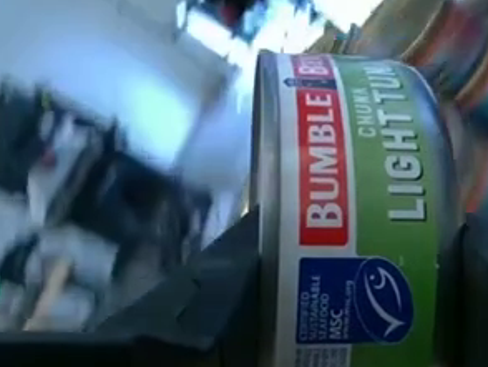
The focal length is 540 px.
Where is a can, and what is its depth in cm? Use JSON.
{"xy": [352, 161], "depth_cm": 8.8}
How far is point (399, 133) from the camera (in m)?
0.092
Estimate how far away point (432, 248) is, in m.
0.086
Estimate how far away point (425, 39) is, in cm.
30.7
